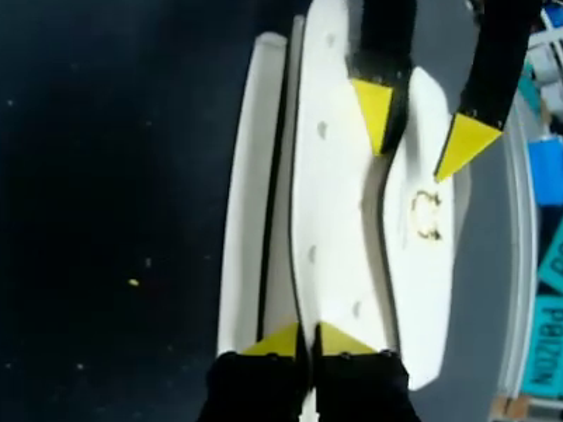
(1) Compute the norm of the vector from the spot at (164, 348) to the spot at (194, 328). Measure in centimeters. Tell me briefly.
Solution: Measured in 3D, the distance from the spot at (164, 348) to the spot at (194, 328) is 1.7 centimeters.
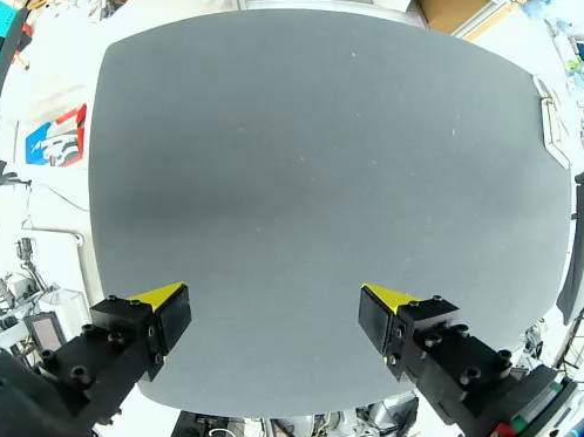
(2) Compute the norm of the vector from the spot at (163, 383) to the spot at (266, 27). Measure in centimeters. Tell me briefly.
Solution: Measured in 3D, the distance from the spot at (163, 383) to the spot at (266, 27) is 62.2 centimeters.
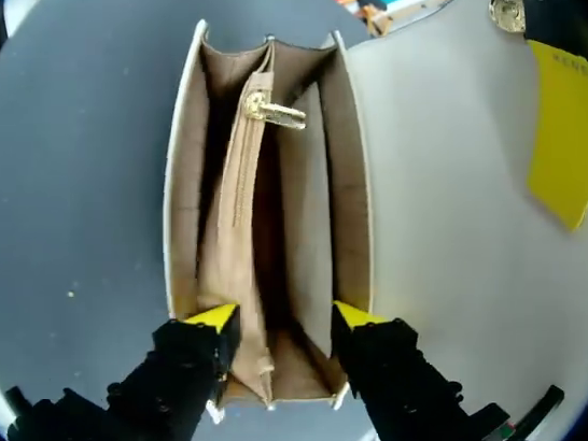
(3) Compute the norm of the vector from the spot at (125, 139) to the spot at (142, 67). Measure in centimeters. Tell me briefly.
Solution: Measured in 3D, the distance from the spot at (125, 139) to the spot at (142, 67) is 7.6 centimeters.
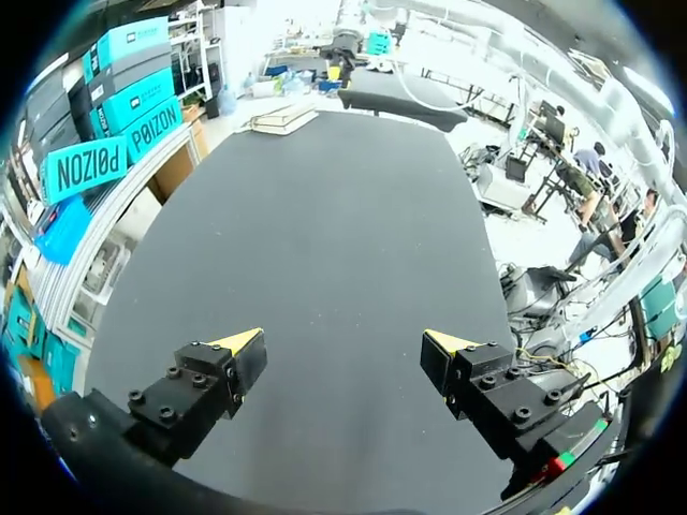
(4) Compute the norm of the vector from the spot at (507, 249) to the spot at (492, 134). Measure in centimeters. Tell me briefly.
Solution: Measured in 3D, the distance from the spot at (507, 249) to the spot at (492, 134) is 300.2 centimeters.
